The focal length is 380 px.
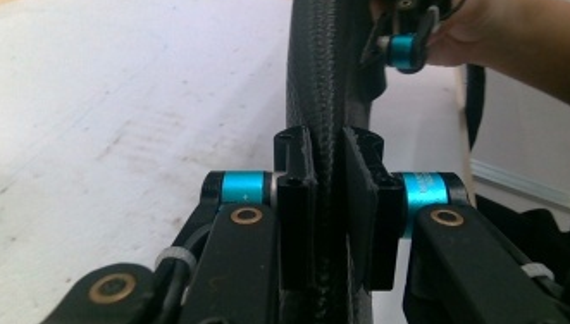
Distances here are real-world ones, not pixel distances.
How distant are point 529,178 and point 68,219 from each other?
1545mm

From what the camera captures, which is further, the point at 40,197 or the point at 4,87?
the point at 4,87

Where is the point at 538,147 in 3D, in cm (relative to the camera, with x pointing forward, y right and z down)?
(151.9, 105.2, -6.1)

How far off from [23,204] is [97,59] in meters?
0.179

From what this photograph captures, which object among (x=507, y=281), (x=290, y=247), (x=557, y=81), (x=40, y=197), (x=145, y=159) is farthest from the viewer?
(x=557, y=81)

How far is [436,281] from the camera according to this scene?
0.065 meters

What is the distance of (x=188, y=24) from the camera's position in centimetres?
43.6

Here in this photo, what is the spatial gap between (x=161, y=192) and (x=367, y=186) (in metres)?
0.198

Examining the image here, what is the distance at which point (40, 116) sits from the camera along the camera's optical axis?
0.293 meters

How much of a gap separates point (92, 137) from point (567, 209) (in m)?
1.504

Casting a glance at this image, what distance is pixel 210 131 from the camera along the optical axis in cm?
30.2

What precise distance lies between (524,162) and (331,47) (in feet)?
5.191

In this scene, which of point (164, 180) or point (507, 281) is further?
point (164, 180)

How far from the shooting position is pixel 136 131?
0.959 feet

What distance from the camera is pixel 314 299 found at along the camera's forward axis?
0.319 feet

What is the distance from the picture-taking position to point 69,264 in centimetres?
20.9

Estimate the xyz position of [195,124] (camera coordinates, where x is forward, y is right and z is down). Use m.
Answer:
(0.307, -0.073, -0.030)

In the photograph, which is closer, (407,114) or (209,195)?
(209,195)

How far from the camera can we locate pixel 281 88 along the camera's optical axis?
1.184 feet

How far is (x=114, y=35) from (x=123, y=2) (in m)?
0.088

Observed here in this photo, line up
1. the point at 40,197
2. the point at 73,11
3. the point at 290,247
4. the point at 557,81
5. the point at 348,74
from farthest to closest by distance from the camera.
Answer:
the point at 73,11 > the point at 557,81 > the point at 40,197 > the point at 348,74 > the point at 290,247

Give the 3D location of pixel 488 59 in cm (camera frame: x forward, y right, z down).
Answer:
(29.3, 16.3, -8.2)

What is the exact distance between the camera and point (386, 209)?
80 mm
